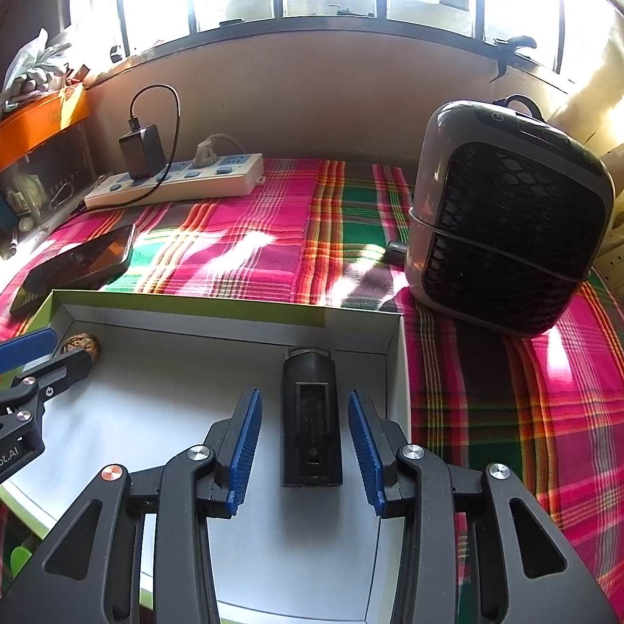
For my lab report, what is the width of the black rectangular block?
[1] 4.9 centimeters
[2] 2.4 centimeters
-> 2
what is distance of the black rectangular block to the camera
[1] 3.5 centimeters
[2] 6.4 centimeters
[3] 11.7 centimeters
[4] 21.5 centimeters
-> 3
